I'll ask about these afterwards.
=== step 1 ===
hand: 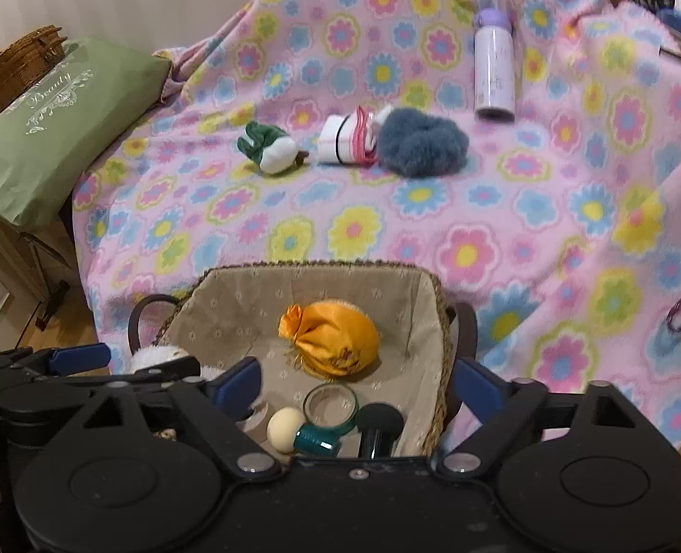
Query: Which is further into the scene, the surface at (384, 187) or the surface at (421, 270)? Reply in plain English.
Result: Looks like the surface at (384, 187).
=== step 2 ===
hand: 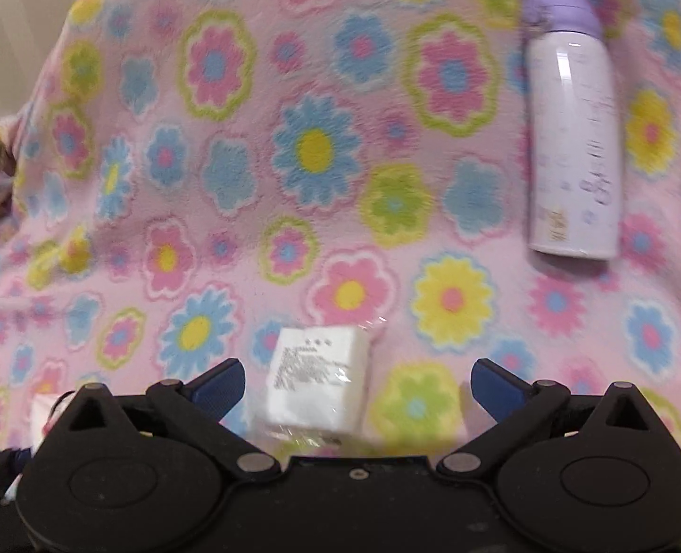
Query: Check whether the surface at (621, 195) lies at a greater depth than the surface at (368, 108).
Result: No.
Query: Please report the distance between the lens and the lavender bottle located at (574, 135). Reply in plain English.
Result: I'd say 16.4 cm.
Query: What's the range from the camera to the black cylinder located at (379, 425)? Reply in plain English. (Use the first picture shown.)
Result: Approximately 25.6 cm.
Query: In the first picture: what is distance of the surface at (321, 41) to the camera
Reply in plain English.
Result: 50.5 cm or so.
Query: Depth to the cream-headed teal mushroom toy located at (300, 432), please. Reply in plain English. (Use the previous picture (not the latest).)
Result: The cream-headed teal mushroom toy located at (300, 432) sits about 26.3 cm away.
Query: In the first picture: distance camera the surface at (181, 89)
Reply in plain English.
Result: Approximately 62.7 cm.
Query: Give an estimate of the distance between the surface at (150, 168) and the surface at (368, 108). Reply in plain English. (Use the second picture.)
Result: Approximately 17.0 cm.
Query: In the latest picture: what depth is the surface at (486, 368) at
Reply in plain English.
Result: I'd estimate 11.2 cm.
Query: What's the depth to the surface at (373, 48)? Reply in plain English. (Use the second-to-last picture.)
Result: Looks like 48.9 cm.
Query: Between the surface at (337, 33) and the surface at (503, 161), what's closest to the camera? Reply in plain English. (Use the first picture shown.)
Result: It looks like the surface at (503, 161) is nearer.
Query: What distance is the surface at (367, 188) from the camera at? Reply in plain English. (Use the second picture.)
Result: I'd say 22.6 cm.
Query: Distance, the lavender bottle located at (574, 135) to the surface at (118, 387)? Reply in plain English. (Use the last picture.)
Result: Roughly 33.4 cm in a straight line.
